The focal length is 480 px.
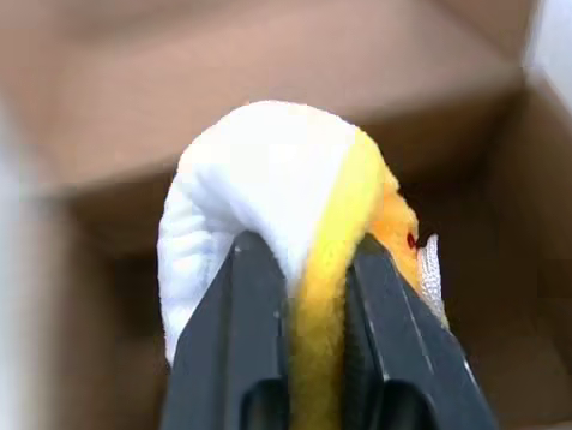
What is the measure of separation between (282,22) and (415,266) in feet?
0.551

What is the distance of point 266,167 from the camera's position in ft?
0.259

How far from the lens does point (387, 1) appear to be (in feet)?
0.690

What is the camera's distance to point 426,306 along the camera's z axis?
0.064 metres

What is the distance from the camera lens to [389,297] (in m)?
0.064

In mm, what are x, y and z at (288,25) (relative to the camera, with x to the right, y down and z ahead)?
(1, -88, 217)

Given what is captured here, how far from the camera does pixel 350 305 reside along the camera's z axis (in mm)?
66

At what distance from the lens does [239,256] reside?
7.1 centimetres

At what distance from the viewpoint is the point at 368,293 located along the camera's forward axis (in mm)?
64

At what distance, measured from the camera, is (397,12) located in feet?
0.675

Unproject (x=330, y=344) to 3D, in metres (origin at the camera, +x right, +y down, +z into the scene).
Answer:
(0.006, 0.018, 0.068)

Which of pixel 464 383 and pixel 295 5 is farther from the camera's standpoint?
pixel 295 5

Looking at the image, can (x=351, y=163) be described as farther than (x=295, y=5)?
No

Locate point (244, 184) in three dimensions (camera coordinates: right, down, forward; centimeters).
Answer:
(-0.7, -0.5, 8.1)

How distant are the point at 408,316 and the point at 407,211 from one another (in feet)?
0.108

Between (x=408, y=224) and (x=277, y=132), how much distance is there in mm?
30

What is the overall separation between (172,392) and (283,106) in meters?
0.055

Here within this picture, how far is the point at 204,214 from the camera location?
0.098m

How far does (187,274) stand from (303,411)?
43mm
